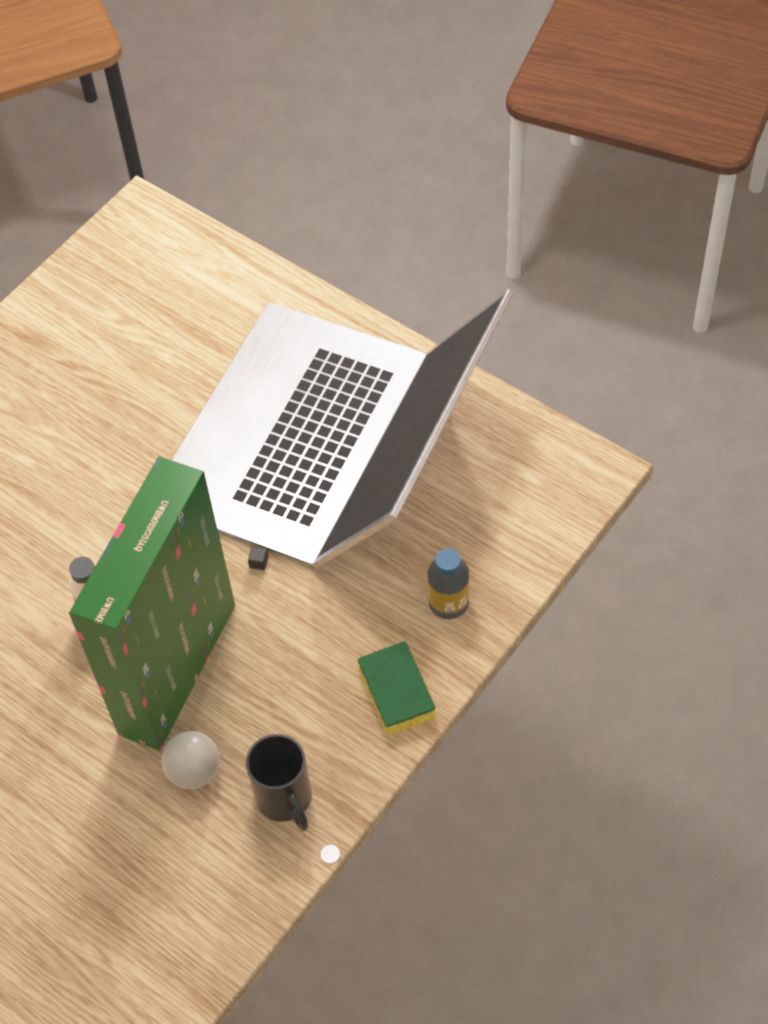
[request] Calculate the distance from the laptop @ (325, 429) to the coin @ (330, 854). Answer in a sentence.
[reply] They're about 0.58 m apart.
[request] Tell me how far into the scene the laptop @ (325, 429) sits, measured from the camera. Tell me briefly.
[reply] Roughly 2.28 m from the viewpoint.
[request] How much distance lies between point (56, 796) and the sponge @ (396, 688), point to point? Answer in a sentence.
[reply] That's roughly 0.42 m.
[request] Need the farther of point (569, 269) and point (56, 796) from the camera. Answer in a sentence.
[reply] Point (569, 269) is deeper.
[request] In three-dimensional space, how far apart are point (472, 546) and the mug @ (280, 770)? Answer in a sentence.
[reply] I get 0.38 m.
